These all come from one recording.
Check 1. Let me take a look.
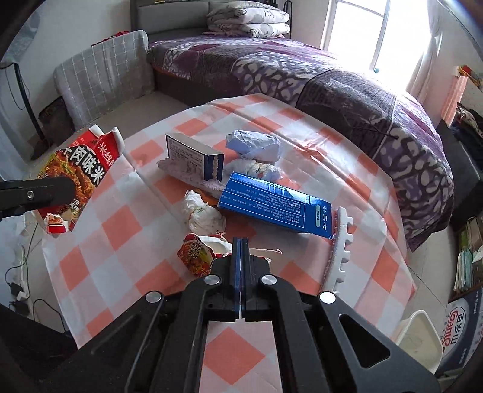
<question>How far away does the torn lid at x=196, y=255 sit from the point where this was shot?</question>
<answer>17.4 centimetres</answer>
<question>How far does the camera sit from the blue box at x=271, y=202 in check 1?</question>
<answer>21.5 centimetres</answer>
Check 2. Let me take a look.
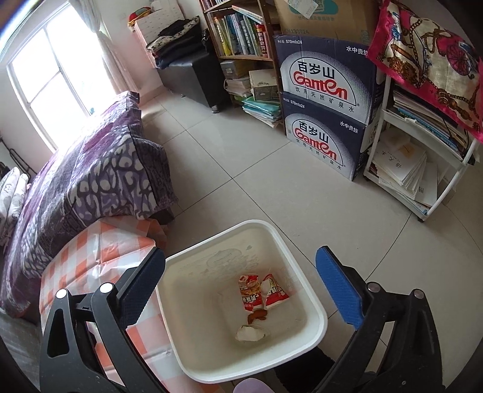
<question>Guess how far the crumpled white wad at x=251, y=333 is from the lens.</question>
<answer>33.8 centimetres</answer>
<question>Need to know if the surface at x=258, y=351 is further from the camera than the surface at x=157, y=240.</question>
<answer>no</answer>
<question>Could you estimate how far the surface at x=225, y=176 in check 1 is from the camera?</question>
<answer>29.1 centimetres</answer>
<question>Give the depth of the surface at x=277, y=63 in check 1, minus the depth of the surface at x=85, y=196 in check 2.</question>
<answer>9.2 centimetres</answer>
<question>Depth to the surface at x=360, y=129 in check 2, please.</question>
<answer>42.7 centimetres</answer>
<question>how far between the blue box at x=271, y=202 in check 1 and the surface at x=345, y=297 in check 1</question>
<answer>16.2 centimetres</answer>
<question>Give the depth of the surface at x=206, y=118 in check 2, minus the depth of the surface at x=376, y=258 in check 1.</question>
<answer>91.0 centimetres</answer>
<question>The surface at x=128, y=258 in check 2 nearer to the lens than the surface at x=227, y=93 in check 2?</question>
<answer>yes</answer>
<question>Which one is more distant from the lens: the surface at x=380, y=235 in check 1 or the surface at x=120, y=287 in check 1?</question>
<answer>the surface at x=380, y=235 in check 1</answer>
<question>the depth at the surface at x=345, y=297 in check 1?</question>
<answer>18.9 centimetres</answer>
